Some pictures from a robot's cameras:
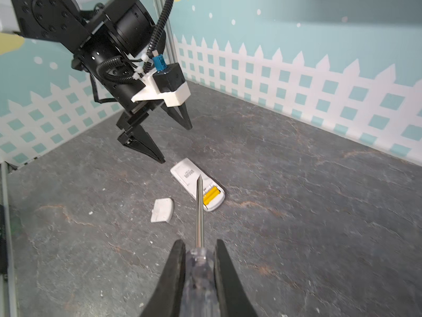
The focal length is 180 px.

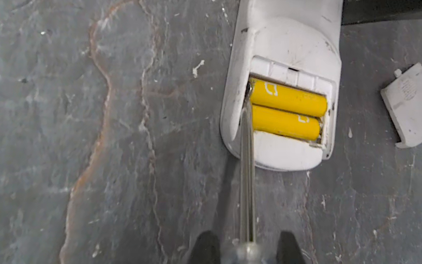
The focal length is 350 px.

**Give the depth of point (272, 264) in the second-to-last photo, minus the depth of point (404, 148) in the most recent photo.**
3.1 in

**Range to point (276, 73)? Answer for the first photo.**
about 21.2 in

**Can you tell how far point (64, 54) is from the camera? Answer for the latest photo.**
about 5.0 in

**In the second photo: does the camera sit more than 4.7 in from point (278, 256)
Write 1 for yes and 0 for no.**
0

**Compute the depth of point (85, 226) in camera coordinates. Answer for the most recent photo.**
about 5.3 in

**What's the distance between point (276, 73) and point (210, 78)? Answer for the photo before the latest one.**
about 11.5 in

